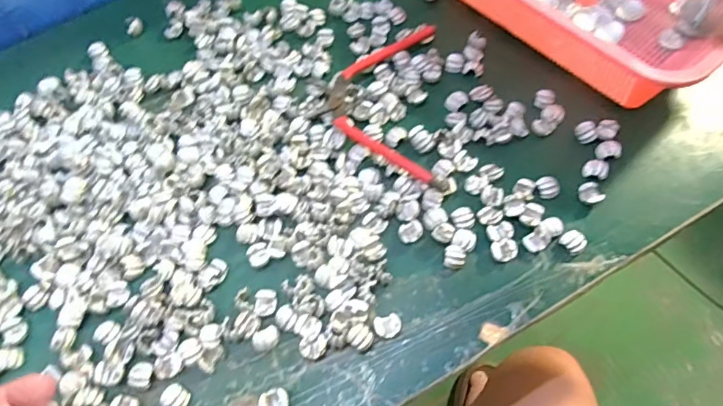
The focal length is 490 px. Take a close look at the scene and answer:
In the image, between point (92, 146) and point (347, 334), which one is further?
point (92, 146)

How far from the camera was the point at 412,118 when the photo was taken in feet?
1.35

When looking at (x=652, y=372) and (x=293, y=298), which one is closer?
(x=293, y=298)

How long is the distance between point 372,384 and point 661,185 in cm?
26.4

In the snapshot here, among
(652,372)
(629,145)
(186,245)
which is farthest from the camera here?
(652,372)

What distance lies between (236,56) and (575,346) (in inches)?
34.03

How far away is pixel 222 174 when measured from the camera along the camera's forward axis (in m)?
0.38

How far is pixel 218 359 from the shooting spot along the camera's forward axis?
0.32m

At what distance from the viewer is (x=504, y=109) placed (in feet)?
1.33

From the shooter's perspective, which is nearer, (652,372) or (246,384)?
(246,384)

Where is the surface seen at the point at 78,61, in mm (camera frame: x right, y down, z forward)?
(-263, -131, 454)

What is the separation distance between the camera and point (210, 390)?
12.44 inches

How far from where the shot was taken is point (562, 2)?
0.45m

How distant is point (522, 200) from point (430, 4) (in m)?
0.23

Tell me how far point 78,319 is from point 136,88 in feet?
0.67

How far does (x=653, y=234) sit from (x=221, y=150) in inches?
13.10

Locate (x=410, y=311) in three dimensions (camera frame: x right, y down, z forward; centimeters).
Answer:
(3.4, 7.4, 33.5)

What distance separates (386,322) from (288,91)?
217mm

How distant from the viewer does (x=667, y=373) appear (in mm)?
958

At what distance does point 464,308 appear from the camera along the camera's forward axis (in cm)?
33.5

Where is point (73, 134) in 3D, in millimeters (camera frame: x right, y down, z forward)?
(-238, -57, 403)

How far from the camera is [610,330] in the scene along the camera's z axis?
38.78 inches

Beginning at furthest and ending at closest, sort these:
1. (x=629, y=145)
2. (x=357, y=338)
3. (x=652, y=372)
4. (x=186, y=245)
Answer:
(x=652, y=372) → (x=629, y=145) → (x=186, y=245) → (x=357, y=338)
